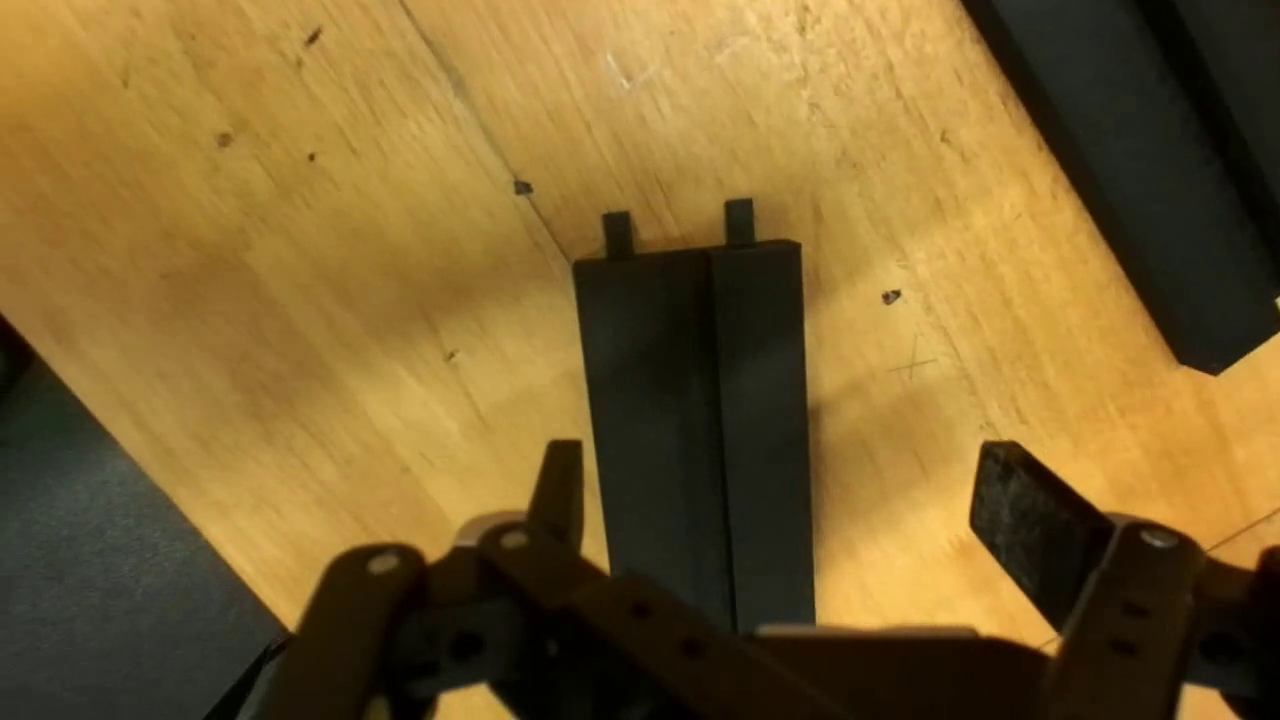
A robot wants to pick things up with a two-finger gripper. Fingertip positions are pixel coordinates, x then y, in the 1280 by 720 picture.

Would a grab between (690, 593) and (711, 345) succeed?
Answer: No

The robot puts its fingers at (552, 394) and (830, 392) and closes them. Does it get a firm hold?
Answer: Yes

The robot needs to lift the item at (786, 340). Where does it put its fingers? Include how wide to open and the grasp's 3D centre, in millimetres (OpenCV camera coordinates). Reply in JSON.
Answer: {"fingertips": [[563, 458], [834, 426]], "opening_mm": 85, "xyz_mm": [18, 24, 227]}

